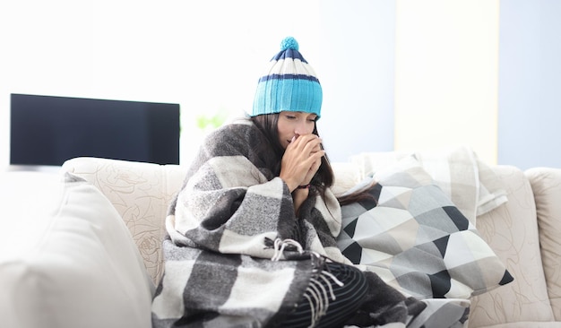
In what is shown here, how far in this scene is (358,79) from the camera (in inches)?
151

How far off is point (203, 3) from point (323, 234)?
2689mm

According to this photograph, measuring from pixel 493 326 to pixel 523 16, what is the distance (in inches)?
72.0

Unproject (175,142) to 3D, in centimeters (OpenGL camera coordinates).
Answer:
(-48, 10, -258)

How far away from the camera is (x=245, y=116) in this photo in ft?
5.84

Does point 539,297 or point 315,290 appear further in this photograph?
point 539,297

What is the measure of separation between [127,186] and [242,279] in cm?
63

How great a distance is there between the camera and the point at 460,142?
3.37 m

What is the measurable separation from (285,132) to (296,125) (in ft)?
0.13

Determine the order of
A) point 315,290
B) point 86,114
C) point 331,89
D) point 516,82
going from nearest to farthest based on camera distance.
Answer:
1. point 315,290
2. point 86,114
3. point 516,82
4. point 331,89

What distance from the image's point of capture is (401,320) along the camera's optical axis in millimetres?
1304

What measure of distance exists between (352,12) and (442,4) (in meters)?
0.60

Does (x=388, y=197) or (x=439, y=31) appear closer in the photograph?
(x=388, y=197)

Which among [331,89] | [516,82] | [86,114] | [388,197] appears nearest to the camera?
[388,197]

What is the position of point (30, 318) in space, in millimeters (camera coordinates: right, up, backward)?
(-349, -215, -794)

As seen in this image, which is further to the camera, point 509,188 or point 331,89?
point 331,89

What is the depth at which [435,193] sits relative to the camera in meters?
1.82

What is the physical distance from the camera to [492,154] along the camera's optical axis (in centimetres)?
312

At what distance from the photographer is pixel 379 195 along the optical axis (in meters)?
1.80

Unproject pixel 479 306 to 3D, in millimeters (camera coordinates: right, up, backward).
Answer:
(647, -464, -1851)

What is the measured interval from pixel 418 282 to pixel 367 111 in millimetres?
2360

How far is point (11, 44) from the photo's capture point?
3.39m

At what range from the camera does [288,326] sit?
109 cm
